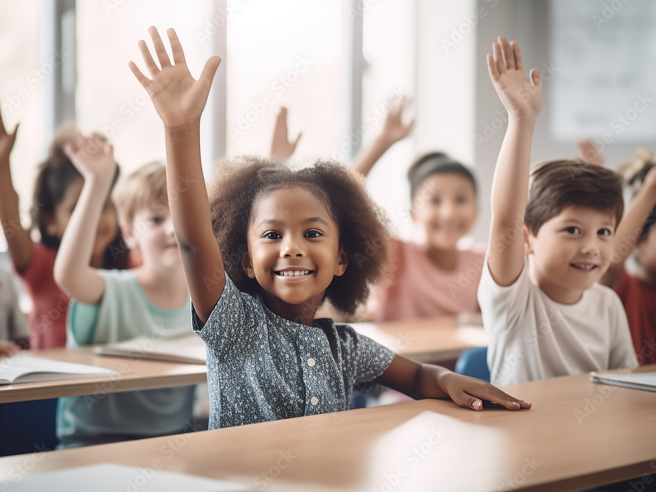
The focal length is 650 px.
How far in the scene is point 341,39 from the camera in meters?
4.19

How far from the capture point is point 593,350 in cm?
163

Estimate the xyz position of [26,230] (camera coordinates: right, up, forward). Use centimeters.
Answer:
(-115, 6, 247)

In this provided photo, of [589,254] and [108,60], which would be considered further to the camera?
[108,60]

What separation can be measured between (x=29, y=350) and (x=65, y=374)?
84cm

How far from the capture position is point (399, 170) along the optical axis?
449 cm

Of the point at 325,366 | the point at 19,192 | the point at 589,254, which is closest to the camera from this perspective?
the point at 325,366

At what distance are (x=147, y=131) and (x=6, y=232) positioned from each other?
4.27ft

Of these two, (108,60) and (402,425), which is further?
(108,60)

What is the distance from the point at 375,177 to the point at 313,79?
0.77 meters

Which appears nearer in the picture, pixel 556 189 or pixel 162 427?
pixel 556 189

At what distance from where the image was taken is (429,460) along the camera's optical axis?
0.83 meters

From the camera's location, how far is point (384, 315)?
3.00 m

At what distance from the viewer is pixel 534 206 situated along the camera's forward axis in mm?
1604

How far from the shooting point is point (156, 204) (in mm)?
2133

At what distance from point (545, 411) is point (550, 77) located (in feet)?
12.2

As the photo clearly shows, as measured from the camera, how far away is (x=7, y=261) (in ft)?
10.1

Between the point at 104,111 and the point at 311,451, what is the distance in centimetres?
290

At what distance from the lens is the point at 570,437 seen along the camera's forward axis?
3.09 feet

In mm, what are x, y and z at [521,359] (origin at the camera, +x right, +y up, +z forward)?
(461, -271, 1570)

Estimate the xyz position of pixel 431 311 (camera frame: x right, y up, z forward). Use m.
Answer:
(0.48, -0.30, 3.04)

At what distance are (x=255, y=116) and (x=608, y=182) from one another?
2.59 m

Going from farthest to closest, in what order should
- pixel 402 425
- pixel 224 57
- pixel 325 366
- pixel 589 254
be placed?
pixel 224 57
pixel 589 254
pixel 325 366
pixel 402 425
